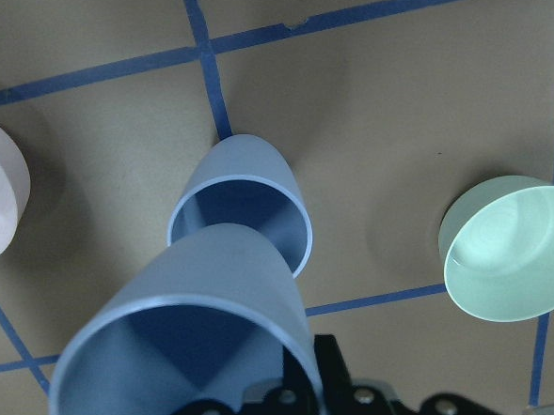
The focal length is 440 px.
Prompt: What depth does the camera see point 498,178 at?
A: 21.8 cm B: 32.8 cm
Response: B: 32.8 cm

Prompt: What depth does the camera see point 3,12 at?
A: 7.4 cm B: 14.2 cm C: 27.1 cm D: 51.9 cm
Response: C: 27.1 cm

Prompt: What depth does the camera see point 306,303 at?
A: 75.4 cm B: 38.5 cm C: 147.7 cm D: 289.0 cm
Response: B: 38.5 cm

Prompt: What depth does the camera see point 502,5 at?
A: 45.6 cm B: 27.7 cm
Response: B: 27.7 cm

